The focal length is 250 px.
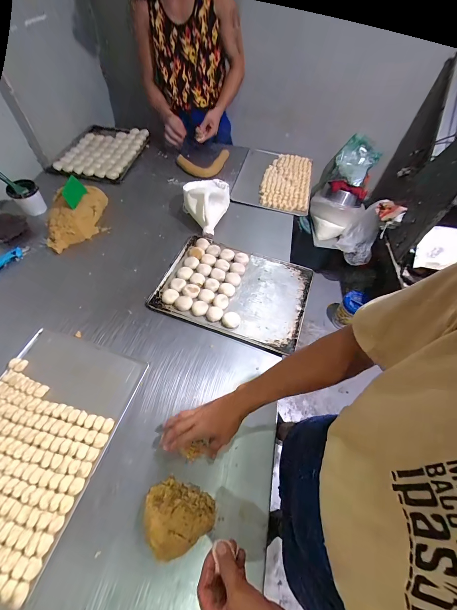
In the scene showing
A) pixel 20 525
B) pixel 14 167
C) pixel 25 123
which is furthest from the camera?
pixel 14 167

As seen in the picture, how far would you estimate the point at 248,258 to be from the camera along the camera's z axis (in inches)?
35.70

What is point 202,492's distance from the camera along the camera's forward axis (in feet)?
1.75

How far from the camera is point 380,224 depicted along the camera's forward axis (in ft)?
4.71

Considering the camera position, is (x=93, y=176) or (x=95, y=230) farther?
(x=93, y=176)

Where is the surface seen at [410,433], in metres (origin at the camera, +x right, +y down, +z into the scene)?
(0.196, 0.138, 0.271)

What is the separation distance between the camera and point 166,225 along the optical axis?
1002mm

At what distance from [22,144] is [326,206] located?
1.69 m

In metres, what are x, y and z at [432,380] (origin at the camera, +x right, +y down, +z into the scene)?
(0.205, 0.076, 0.253)

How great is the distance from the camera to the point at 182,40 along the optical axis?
111.9 cm

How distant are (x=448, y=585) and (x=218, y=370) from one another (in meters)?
0.55

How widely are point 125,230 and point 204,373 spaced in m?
0.67

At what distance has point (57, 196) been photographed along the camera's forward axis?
0.95m

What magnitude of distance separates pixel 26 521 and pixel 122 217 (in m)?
0.93

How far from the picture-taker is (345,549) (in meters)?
0.29

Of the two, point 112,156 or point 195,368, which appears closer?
point 195,368

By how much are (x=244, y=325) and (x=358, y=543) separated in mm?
530

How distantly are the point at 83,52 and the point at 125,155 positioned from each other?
0.56 metres

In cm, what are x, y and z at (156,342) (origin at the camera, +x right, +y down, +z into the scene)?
(-20.8, 10.7, 72.5)

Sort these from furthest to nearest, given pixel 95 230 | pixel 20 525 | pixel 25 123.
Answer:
pixel 25 123 > pixel 95 230 > pixel 20 525

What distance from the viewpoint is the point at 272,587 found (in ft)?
3.54

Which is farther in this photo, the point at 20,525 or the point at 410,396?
the point at 20,525

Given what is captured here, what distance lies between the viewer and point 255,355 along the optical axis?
72.2 centimetres
